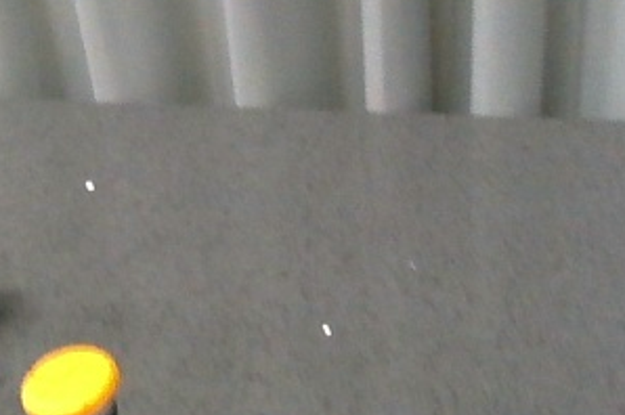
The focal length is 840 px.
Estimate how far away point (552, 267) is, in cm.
42.9
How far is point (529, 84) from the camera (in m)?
0.623
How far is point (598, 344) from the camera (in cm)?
38.1
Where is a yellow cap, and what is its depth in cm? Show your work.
Location: (70, 386)
Edges: (25, 408), (116, 363)
Size in pixels = sqrt((116 - 25)^2 + (408 - 363)^2) = 102 px
Real size: about 3.4 cm
Depth = focal length * real size / size in pixels = 840 * 3.4 / 102 = 28.0 cm
